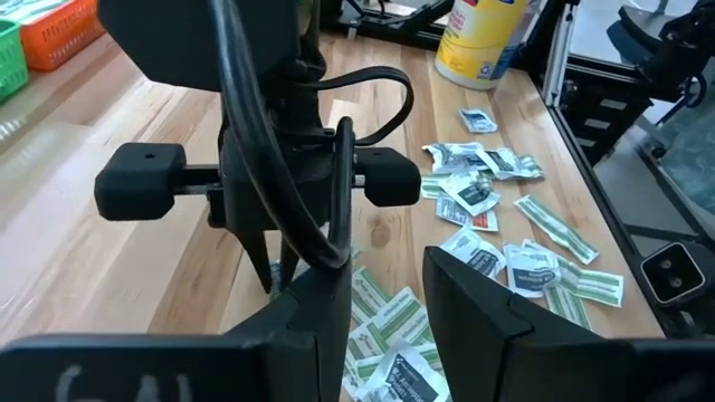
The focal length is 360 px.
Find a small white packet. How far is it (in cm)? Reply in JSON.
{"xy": [467, 185], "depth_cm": 37.4}
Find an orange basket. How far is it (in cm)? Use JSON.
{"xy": [58, 35], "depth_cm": 38.0}
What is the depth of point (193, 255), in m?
0.275
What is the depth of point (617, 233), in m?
0.375
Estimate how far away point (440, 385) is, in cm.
23.1
